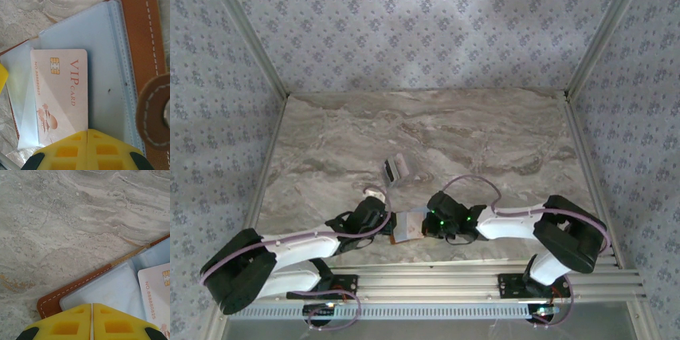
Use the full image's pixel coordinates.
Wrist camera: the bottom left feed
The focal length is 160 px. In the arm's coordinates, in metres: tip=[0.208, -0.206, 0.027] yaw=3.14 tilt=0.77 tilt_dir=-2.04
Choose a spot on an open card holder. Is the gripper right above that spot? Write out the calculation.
Open card holder: pixel (120, 284)
Where the gripper would land: (82, 308)
Gap right in the image ≈ 0.023 m
Gap up in the image ≈ 0.016 m
Image right, in the arm's axes = (cos(yaw), sin(yaw)) = (cos(3.14), sin(3.14)) = (-1.000, 0.002)
Image up, in the arm's axes = (-sin(yaw), cos(yaw)) = (-0.002, -1.000)
Move = gap right × image right + gap up × image up = 0.023 × (-1.000, 0.002) + 0.016 × (-0.002, -1.000) = (-0.023, -0.016) m
Target = tip + move = (0.208, -0.206) + (-0.023, -0.016) = (0.185, -0.222) m
Distance to move = √((-0.023)² + (-0.016)²) = 0.028 m
Lined up (within 0.02 m)? 0.028 ≥ 0.02, so no
